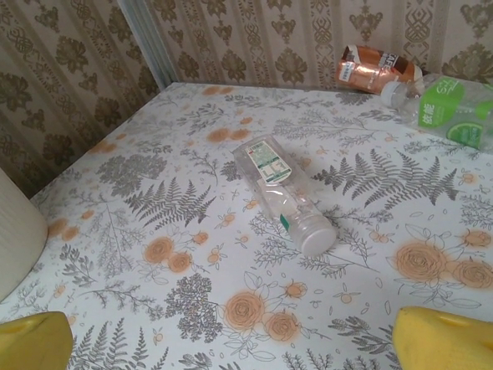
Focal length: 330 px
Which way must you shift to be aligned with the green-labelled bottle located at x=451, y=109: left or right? Right.
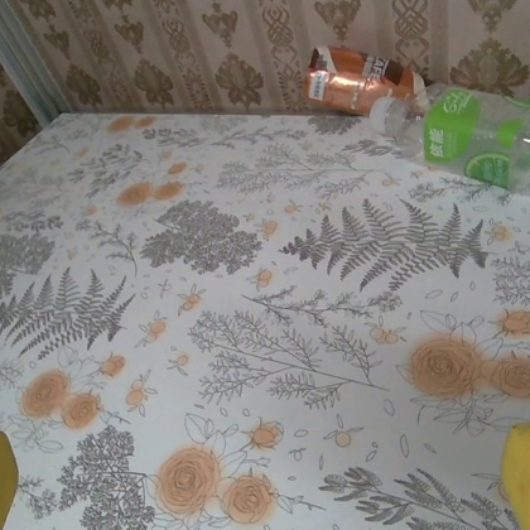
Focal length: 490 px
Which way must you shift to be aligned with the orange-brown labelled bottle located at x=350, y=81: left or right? Right.
